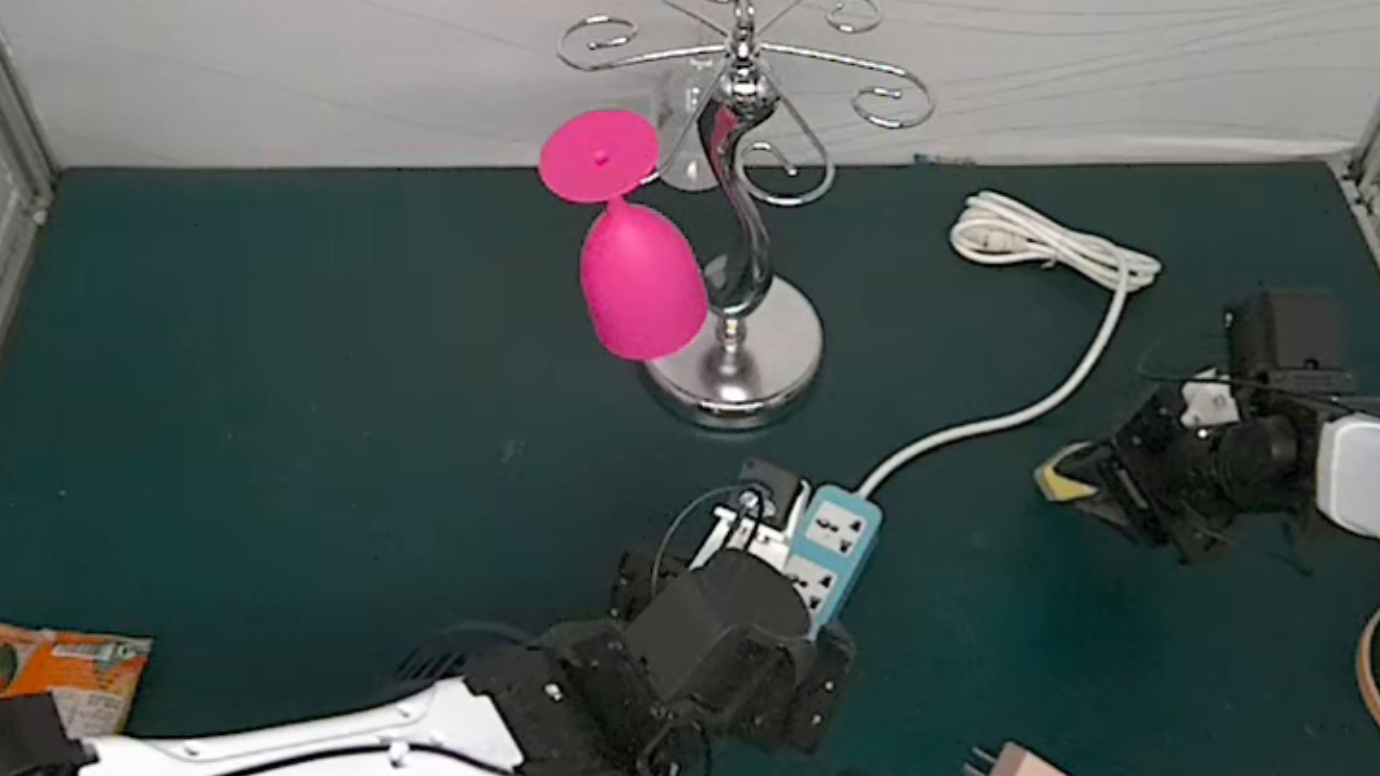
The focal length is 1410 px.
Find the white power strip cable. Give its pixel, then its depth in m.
(988, 228), 1.159 m
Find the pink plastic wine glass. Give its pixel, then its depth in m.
(643, 285), 0.933 m
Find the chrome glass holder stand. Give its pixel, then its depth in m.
(755, 353), 1.120 m
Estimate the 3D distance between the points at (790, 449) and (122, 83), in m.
0.635
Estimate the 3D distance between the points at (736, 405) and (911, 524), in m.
0.171
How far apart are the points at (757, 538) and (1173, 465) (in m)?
0.307
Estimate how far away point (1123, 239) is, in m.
1.157
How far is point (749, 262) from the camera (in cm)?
101.7
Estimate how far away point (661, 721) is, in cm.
61.9
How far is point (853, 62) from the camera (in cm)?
91.1
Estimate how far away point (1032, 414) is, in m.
1.062
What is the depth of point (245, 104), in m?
1.209
